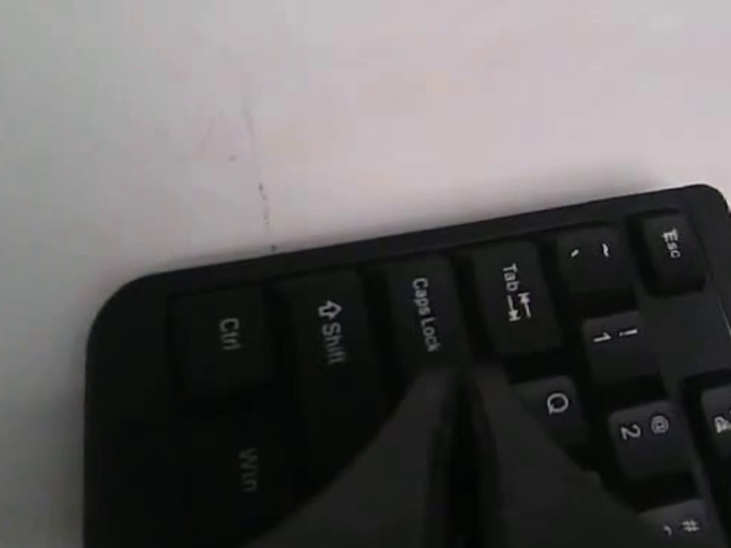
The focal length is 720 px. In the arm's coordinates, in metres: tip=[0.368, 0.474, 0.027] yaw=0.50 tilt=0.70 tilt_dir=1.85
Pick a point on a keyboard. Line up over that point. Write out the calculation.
Keyboard: at (242, 377)
Going straight down, the gripper lands at: (423, 461)
Gap right in the image ≈ -0.037 m
Gap up in the image ≈ 0.013 m
Image right, in the arm's axes = (cos(yaw), sin(yaw)) = (cos(0.50), sin(0.50)) = (0.878, 0.479)
Image up, in the arm's axes = (-sin(yaw), cos(yaw)) = (-0.479, 0.878)
Move = gap right × image right + gap up × image up = -0.037 × (0.878, 0.479) + 0.013 × (-0.479, 0.878) = (-0.039, -0.006) m
New position = tip + move = (0.368, 0.474) + (-0.039, -0.006) = (0.329, 0.468) m
Length of the move = √((-0.039)² + (-0.006)²) = 0.039 m
Lined up to begin with (within 0.02 m)? 0.039 ≥ 0.02, so no
